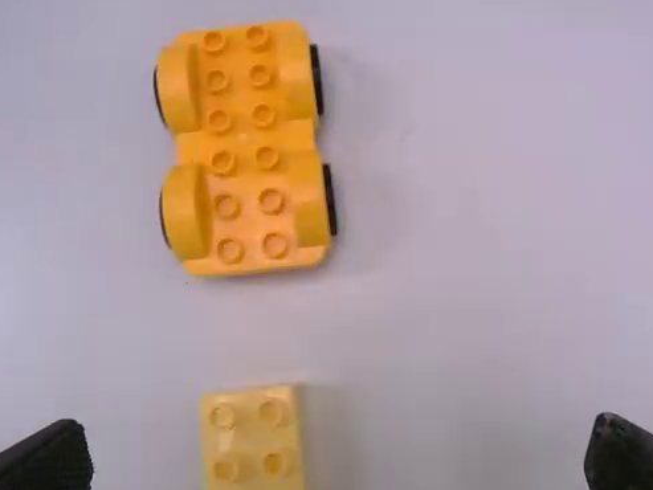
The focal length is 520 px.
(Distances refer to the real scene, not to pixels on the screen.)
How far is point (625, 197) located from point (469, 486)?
12.6cm

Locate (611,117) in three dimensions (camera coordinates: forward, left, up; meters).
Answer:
(0.209, -0.116, 0.052)

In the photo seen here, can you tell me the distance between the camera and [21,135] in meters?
0.22

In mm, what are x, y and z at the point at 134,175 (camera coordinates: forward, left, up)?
(212, 78, 28)

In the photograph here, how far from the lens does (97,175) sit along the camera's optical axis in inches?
8.39

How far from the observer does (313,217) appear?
0.576ft

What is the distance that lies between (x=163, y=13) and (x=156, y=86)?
2.11 inches

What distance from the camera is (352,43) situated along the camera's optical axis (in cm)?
21.9

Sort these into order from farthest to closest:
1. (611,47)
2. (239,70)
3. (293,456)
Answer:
(611,47) → (239,70) → (293,456)

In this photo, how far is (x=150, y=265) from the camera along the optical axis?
0.20 metres

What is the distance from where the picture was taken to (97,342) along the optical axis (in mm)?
200

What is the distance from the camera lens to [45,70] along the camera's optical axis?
223mm

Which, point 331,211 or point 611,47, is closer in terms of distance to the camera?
point 331,211

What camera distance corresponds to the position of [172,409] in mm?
194

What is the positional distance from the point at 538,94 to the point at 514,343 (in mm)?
102

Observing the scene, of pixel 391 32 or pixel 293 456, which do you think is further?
pixel 391 32

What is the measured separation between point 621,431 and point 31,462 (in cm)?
9.3

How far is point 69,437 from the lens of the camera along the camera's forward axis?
89 millimetres

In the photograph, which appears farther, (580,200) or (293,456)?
(580,200)

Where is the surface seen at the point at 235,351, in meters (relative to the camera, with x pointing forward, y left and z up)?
(0.197, 0.035, -0.041)

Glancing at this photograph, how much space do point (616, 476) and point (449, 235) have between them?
12.6cm

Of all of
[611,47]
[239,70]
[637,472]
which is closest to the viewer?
[637,472]
